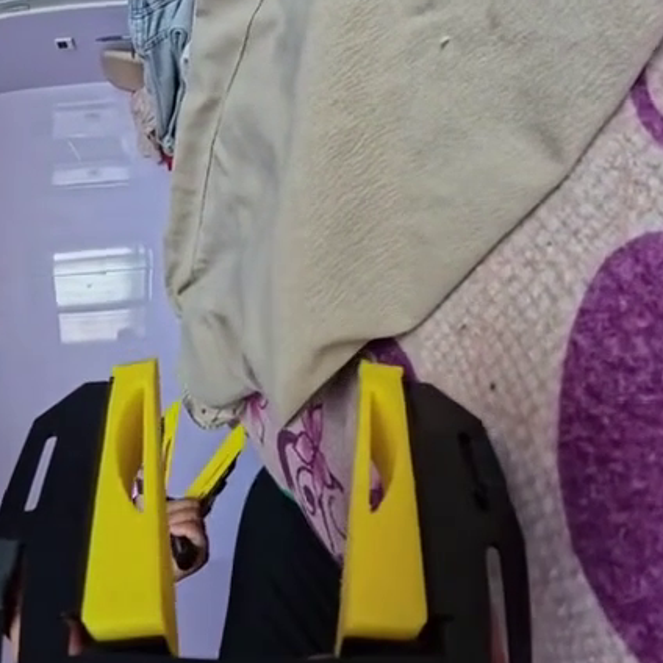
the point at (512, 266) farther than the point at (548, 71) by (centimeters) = 2.3
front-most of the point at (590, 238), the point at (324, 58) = point at (590, 238)
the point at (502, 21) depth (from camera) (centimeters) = 9.1
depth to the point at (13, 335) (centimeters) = 212.0
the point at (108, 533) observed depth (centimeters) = 6.4
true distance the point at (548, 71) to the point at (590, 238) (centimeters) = 4.0
